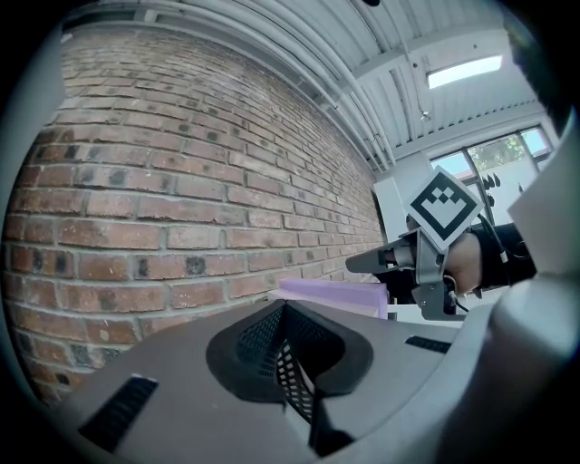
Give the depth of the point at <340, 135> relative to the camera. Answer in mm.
1376 millimetres.

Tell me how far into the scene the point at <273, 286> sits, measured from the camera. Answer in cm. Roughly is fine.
36 centimetres.

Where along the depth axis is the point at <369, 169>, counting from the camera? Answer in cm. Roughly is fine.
223 centimetres.

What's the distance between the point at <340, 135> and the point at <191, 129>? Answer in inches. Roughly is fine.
65 inches.

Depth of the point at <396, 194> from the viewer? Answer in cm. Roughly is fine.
141 centimetres.

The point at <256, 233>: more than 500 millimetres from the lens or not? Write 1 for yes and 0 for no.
0

